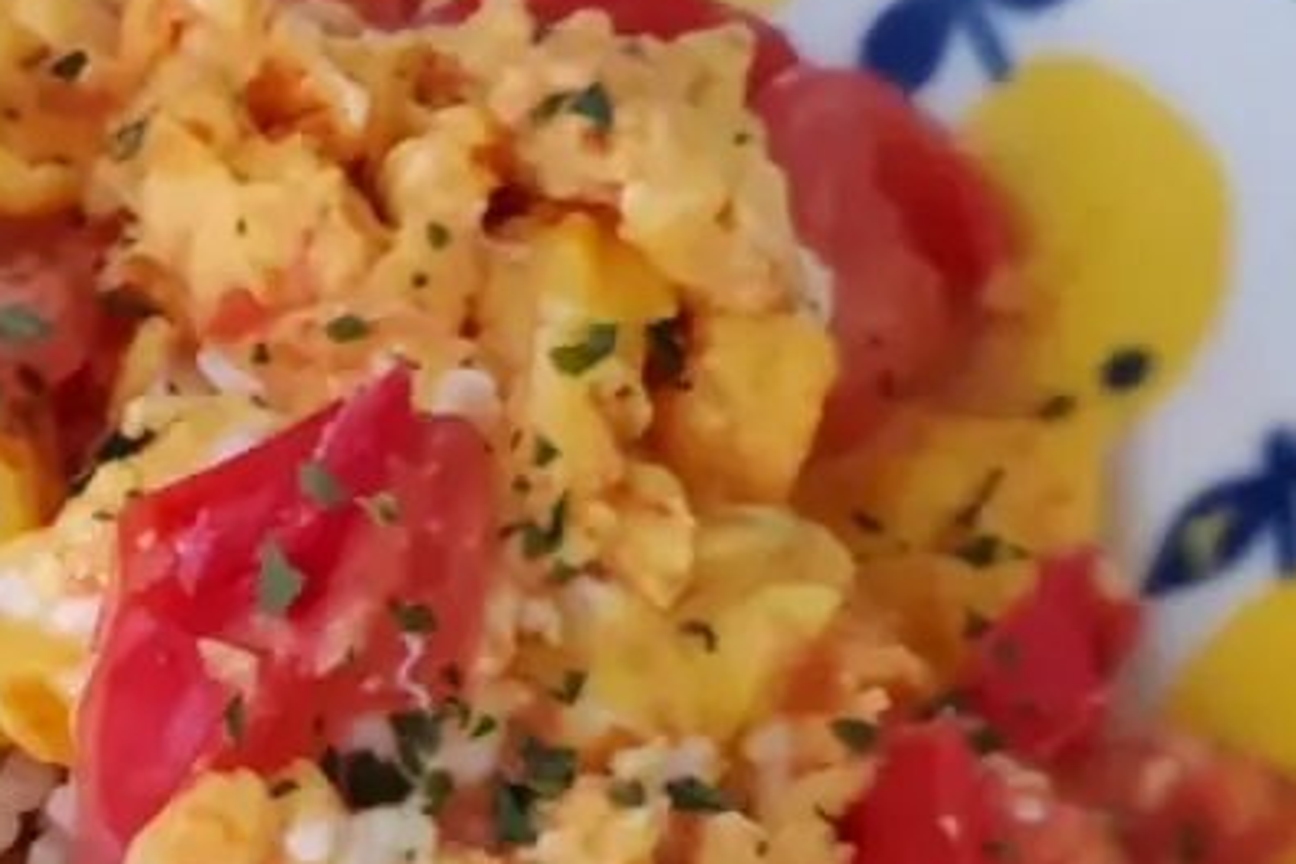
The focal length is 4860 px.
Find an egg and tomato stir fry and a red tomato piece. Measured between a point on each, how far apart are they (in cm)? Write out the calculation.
Egg and tomato stir fry: pixel (188, 387), depth: about 36.7 cm
Red tomato piece: pixel (283, 610), depth: about 35.4 cm
Offset in the image plane: about 1.8 cm
Depth offset = 36.7 - 35.4 = 1.3 cm
Straight-line distance = sqrt(offset in the image plane^2 + depth offset^2) = sqrt(1.8^2 + 1.3^2) = 2.2 cm
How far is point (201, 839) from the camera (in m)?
0.35
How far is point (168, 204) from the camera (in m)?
0.37
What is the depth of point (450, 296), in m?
0.37
